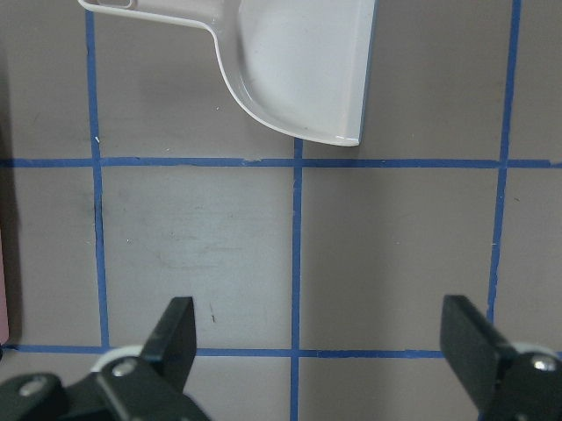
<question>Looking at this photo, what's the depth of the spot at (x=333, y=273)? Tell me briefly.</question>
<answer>49.6cm.</answer>
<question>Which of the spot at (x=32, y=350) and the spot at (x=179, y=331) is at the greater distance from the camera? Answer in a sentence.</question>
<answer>The spot at (x=32, y=350) is deeper.</answer>
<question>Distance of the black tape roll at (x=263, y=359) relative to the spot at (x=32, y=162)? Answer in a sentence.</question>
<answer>I'd need a view that shows the black tape roll, and this one doesn't.</answer>
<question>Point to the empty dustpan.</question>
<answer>(x=308, y=70)</answer>
